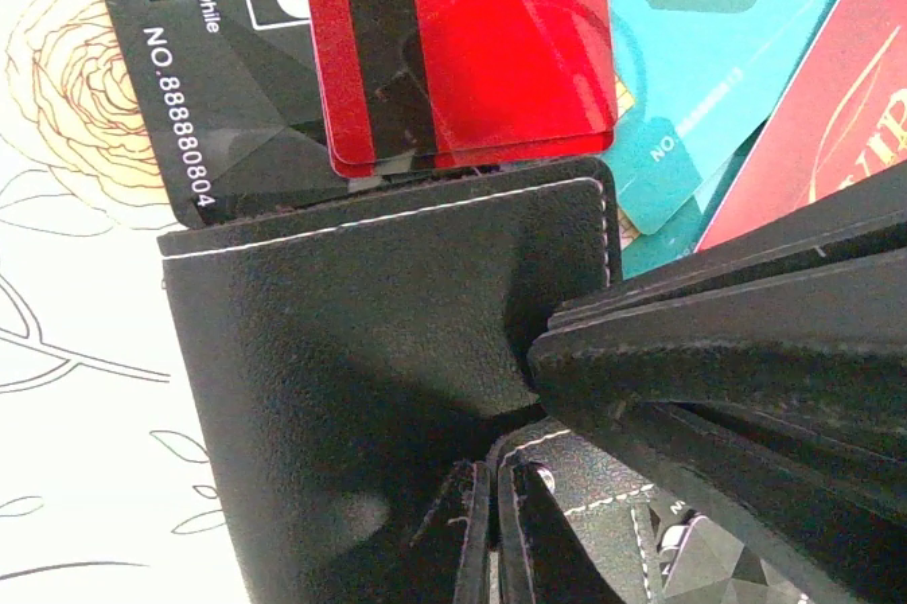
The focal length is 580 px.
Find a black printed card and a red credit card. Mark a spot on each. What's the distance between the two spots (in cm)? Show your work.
Black printed card: at (210, 19), depth: about 8.8 cm
Red credit card: at (463, 49), depth: about 10.0 cm
Offset across the image: about 3.8 cm
Depth offset = 10.0 - 8.8 = 1.2 cm
Straight-line distance = sqrt(offset across the image^2 + depth offset^2) = sqrt(3.8^2 + 1.2^2) = 4.0 cm
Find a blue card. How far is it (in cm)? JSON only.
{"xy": [717, 22], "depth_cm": 11.8}
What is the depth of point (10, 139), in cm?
8.3
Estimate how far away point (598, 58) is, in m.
0.11
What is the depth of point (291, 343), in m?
0.08
